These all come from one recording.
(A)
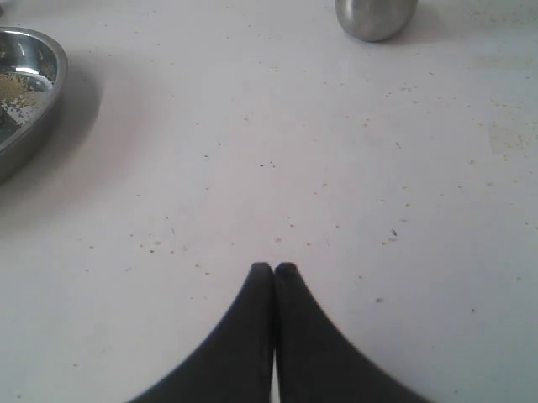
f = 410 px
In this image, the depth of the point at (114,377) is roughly 18.7cm.
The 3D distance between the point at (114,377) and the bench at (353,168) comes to 17.2cm.
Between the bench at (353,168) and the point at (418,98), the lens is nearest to the bench at (353,168).
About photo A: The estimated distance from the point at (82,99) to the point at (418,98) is 26.4cm.
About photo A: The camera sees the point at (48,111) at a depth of 28.0cm.
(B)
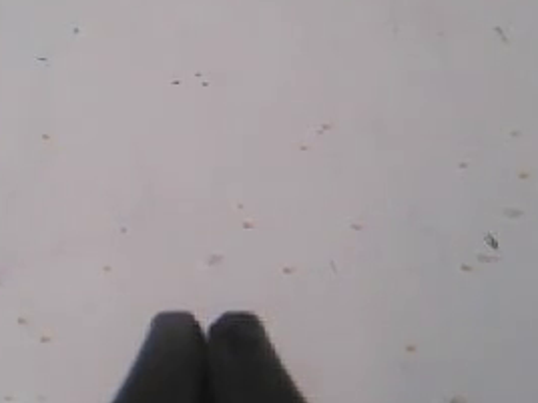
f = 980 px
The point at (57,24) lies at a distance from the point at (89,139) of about 4.8cm.
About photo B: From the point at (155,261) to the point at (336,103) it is 6.6cm.
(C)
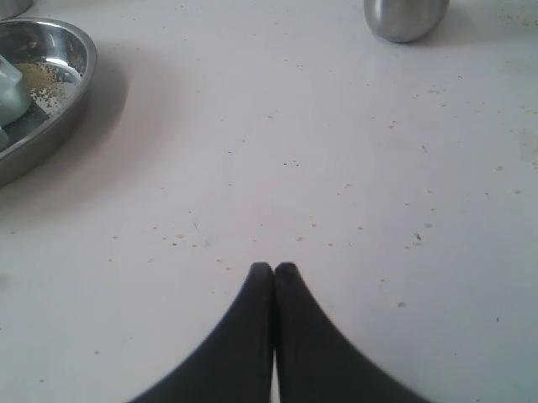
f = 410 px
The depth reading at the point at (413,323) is 22.3cm.
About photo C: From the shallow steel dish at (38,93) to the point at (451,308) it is 39.5cm.
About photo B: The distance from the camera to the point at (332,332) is 21.7cm.
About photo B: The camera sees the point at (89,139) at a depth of 25.5cm.
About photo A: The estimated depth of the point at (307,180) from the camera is 25.6cm.
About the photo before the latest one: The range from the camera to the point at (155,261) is 23.0cm.
